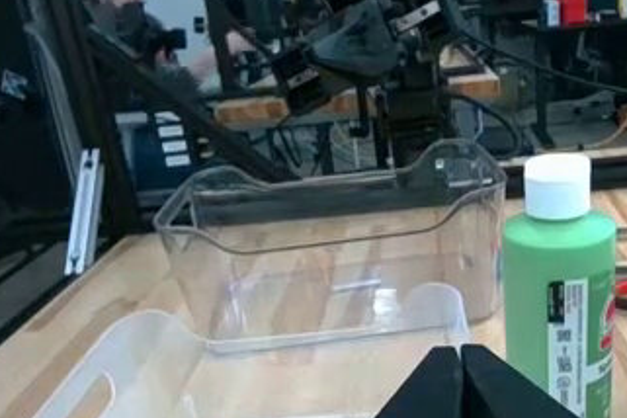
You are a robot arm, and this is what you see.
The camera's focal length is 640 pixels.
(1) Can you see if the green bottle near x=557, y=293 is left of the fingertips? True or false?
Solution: False.
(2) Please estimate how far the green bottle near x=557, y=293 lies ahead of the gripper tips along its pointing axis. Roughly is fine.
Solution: About 14 cm.
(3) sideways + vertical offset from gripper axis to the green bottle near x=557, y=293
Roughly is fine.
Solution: 5 cm to the right / 4 cm down.
